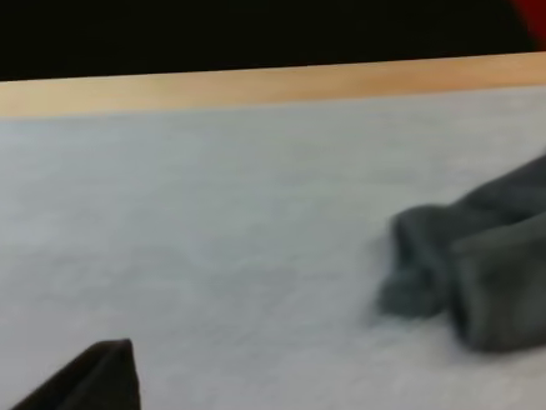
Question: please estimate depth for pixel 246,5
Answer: Its depth is about 87.9 centimeters.

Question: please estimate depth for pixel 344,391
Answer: Its depth is about 42.4 centimeters.

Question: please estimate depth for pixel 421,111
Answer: Its depth is about 53.0 centimeters.

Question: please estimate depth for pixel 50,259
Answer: Its depth is about 57.2 centimeters.

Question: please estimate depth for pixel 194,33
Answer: Its depth is about 89.9 centimeters.

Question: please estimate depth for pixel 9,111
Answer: Its depth is about 71.1 centimeters.

